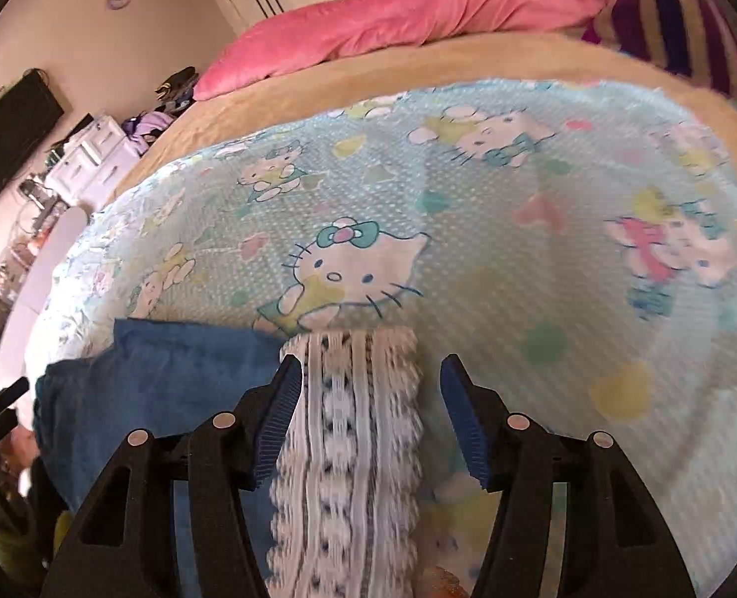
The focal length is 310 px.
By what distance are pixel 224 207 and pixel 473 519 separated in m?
0.348

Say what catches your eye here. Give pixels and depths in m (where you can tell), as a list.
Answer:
- blue denim (170, 389): 0.180 m
- lace hem (349, 449)

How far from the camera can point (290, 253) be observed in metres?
0.221

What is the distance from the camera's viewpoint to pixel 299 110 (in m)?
0.400

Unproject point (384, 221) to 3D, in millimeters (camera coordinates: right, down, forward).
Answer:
(11, -52, 202)

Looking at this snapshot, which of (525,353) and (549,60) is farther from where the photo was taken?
(549,60)

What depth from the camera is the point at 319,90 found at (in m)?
0.432

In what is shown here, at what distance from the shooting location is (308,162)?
286 mm

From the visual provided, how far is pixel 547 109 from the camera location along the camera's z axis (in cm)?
20.8

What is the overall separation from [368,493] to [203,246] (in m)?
0.276

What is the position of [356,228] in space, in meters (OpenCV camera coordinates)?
(-0.008, -0.049, 0.209)

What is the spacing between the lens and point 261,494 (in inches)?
4.83

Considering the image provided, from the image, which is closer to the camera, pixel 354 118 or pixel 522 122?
pixel 522 122

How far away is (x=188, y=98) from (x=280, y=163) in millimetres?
2254

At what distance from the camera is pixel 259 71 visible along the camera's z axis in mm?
698

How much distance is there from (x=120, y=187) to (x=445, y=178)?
42.74 inches

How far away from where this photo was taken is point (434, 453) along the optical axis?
0.118 meters
